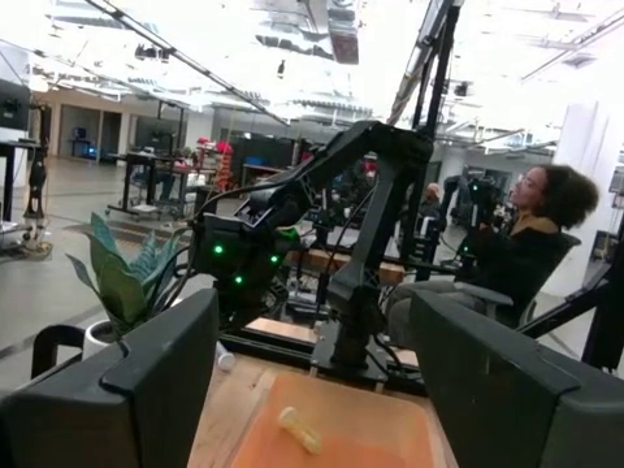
Operator: Which is closer: the surface at x=580, y=312, the table seen at x=222, y=423? Reply in plain English.
Robot: Checking the surface at x=580, y=312 against the table seen at x=222, y=423, the one with less depth is the table seen at x=222, y=423.
Operator: Tell me how far into the scene the surface at x=293, y=430 sits, measured from the camera. [centimetres] Reply in plain English.
Robot: The surface at x=293, y=430 has a depth from the camera of 54cm.
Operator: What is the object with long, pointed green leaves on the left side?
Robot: A plant in a white pot.
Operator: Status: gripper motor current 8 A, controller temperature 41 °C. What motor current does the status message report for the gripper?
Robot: The status message reports a gripper motor current of 8 A.
Operator: Depth estimate for the surface at x=245, y=115, please. [centimetres] Reply in plain English.
Robot: The distance from the camera to the surface at x=245, y=115 comes out to 539cm.
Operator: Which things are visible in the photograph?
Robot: The photograph shows a black robotic arm, a potted plant, a seated person, an orange mat and several workstations.
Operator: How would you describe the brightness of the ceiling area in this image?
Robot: Very bright and overexposed.
Operator: Where along the depth axis is the surface at x=148, y=261, counting from the camera (centimetres)? Reply in plain English.
Robot: Seen from the camera, the surface at x=148, y=261 lies at a depth of 56cm.
